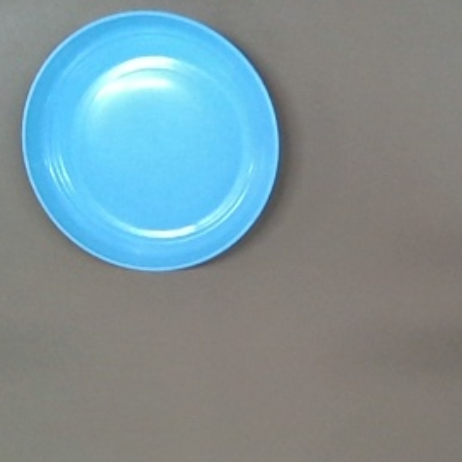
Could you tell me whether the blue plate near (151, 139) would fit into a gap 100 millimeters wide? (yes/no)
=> No
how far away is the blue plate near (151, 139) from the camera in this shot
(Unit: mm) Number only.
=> 525
